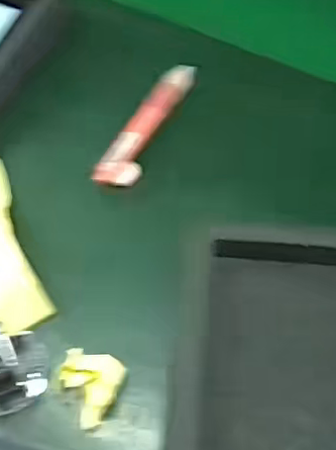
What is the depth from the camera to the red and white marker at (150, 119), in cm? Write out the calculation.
Edge pixels: (193, 66), (107, 186)
True size across the line of sight ≈ 10.5 cm
Apparent size = √((193 − 107)² + (186 − 66)²) = 148 px
Focal length ≈ 600 px
Distance from the camera = focal length × true size / apparent size = 600 × 10.5 / 148 = 42.6 cm
